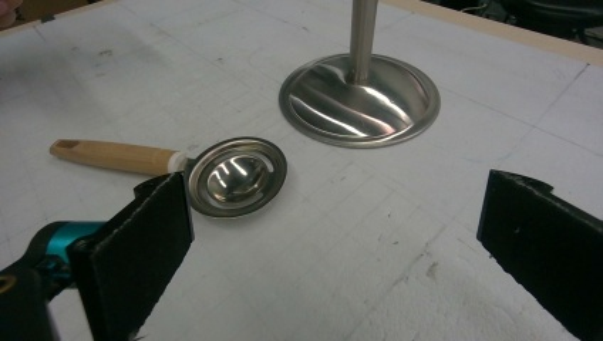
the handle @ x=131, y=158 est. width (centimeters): 2
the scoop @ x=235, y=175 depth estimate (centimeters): 23
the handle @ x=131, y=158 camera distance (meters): 0.23
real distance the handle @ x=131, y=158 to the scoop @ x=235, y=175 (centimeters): 8
